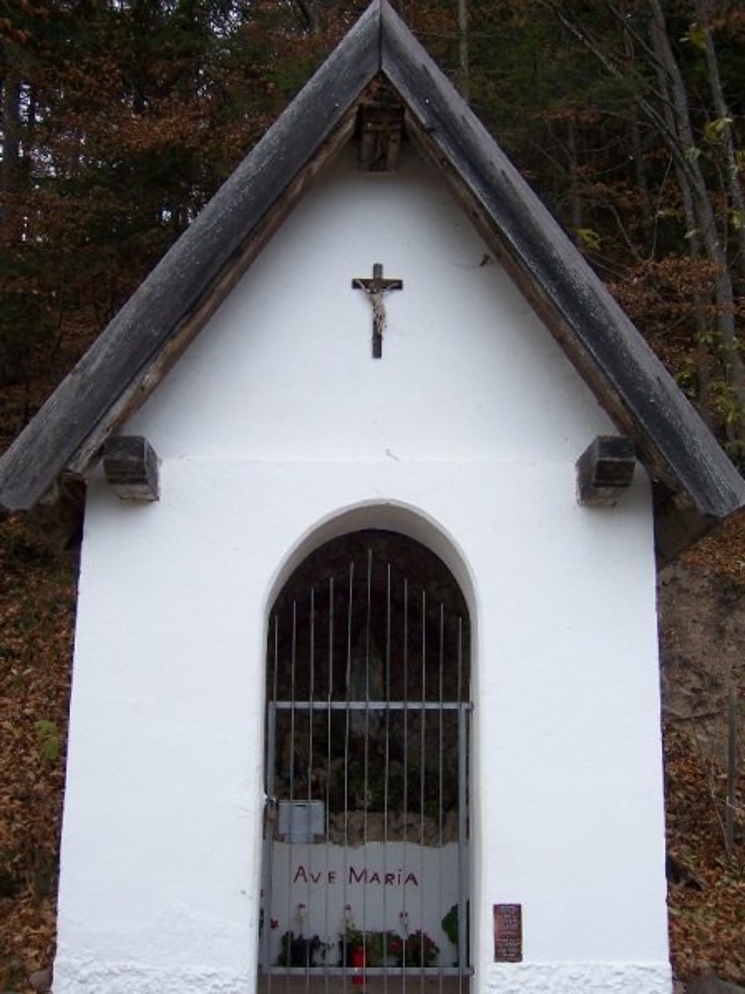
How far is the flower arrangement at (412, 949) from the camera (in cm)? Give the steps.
Edge pixels: (392, 949), (439, 949)
Real size ≈ 33.1 cm
Size in pixels = 439 - 392 = 47 px
Focal length ≈ 1030 px
Depth = focal length · real size / size in pixels = 1030 · 33.1 / 47 = 725.4 cm
